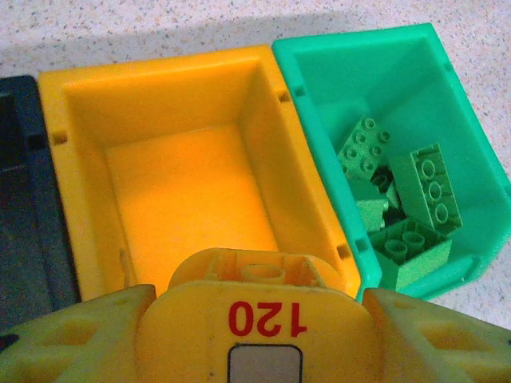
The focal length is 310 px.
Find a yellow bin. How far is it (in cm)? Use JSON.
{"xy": [181, 155], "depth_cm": 22.6}
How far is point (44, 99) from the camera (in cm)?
14.0
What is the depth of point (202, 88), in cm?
18.0
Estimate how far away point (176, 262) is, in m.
0.207
